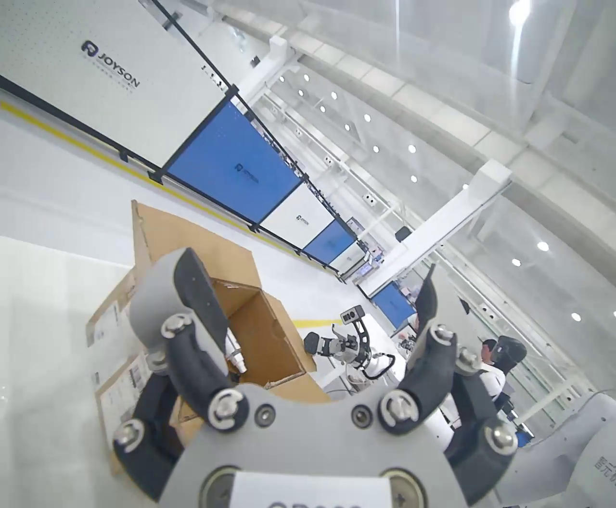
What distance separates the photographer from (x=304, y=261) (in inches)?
199.24

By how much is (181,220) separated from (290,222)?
359.3 centimetres

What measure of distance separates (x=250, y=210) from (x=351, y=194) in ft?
14.384

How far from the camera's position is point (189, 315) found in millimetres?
79

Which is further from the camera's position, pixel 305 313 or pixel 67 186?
pixel 305 313

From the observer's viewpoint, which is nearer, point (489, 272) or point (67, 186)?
point (67, 186)

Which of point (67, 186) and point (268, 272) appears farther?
point (268, 272)

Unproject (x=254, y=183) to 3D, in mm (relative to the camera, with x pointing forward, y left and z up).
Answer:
(2989, 765, 933)

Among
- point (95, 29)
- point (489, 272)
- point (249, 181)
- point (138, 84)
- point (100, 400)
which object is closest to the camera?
point (100, 400)

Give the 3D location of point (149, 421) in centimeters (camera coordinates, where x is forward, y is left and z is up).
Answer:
(6.3, 4.8, -4.9)

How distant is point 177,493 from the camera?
4.4 centimetres

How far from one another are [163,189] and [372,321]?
2490 millimetres

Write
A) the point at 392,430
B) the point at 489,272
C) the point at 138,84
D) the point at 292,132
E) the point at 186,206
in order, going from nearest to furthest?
the point at 392,430
the point at 138,84
the point at 186,206
the point at 489,272
the point at 292,132

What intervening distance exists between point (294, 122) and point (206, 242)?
7887 mm

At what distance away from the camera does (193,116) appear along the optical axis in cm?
205.1

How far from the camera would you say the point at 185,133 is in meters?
2.118

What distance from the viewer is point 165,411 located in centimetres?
6.9

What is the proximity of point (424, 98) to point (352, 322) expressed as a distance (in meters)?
5.769

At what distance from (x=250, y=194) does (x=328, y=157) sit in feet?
15.481

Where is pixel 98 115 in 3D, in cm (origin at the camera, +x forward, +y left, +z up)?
(167.0, 169.2, 108.7)

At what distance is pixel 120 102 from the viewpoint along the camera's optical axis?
1.687 meters

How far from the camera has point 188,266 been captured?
9.6 centimetres

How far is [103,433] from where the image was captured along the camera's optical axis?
0.928ft
